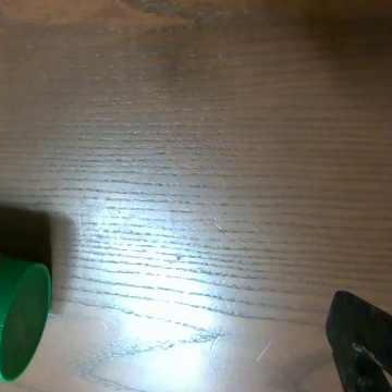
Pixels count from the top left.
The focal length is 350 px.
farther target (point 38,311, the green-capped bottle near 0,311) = Point 38,311.
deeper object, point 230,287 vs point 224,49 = Point 230,287.
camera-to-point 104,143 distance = 19 centimetres.
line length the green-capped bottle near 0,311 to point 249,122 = 16 centimetres.
